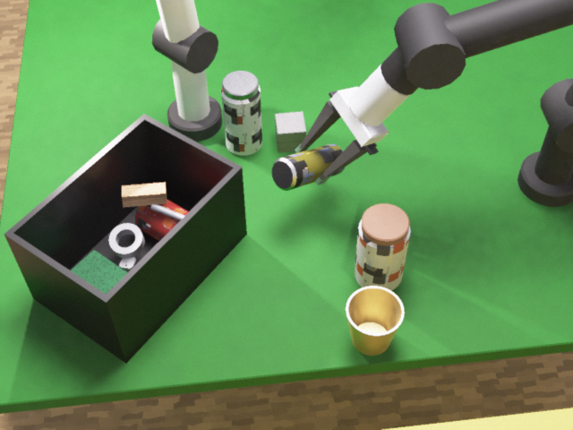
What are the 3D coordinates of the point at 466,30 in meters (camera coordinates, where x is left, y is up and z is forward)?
(-0.243, 0.249, 1.097)

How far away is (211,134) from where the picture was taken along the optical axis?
59.57 inches

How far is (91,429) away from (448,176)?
1.067 metres

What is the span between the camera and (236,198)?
1.282m

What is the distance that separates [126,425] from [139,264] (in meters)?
0.940

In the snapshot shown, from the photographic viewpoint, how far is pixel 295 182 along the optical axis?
4.183ft

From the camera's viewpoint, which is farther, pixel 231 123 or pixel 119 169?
pixel 231 123

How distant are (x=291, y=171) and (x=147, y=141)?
0.838 feet

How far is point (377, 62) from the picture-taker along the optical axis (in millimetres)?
1651

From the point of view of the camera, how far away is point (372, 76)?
1.183 meters

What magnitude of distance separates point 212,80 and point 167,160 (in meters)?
0.322

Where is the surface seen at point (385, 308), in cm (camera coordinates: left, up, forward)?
(-15.0, -14.1, 123.3)

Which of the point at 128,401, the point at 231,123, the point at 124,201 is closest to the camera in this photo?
the point at 124,201

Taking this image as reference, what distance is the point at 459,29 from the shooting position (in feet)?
3.605

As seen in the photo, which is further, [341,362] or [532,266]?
[532,266]

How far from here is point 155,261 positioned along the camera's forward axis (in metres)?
1.155

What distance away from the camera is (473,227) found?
138.5 centimetres
